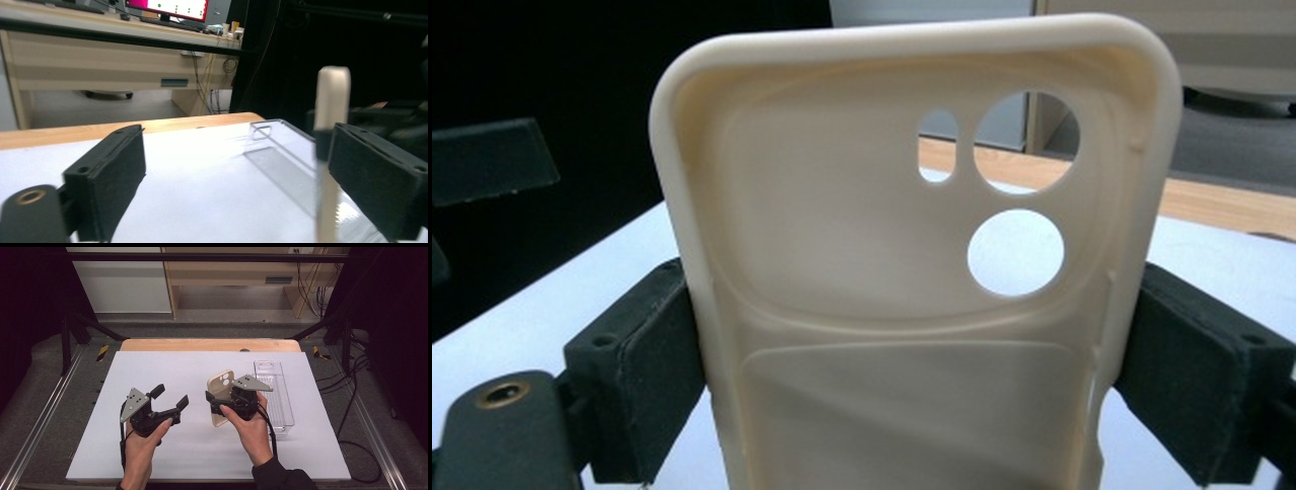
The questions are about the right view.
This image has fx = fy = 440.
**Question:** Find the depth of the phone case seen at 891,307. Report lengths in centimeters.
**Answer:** 7.9

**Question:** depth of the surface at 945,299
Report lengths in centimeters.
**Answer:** 7.8

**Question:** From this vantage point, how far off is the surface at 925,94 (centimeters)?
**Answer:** 6.6

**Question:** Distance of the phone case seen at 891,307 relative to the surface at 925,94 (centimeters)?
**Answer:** 3.6

